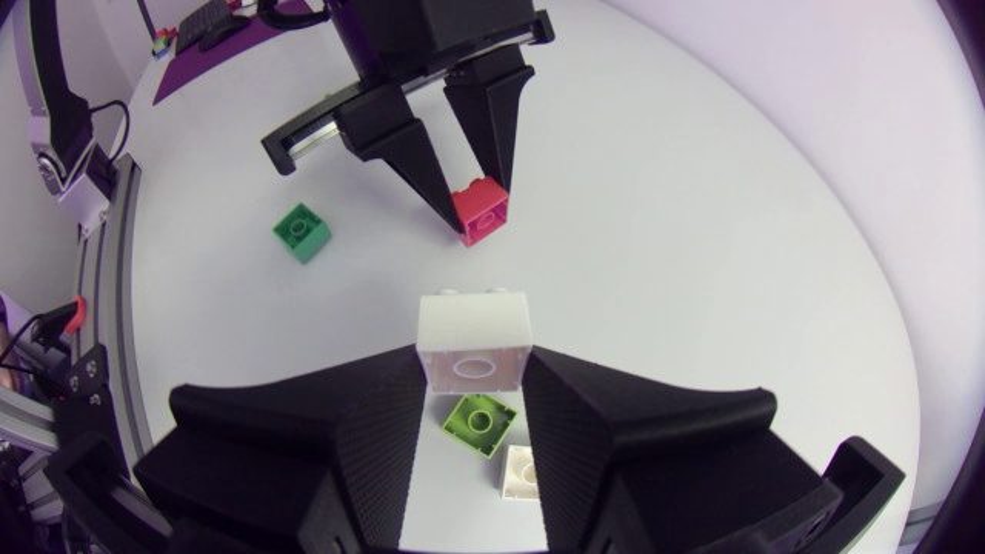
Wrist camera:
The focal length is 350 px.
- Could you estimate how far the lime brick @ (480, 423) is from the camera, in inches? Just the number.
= 7.1
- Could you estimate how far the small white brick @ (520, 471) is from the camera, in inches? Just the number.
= 6.4
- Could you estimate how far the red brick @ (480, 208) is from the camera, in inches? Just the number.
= 7.7
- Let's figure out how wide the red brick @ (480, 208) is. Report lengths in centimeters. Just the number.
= 3.2
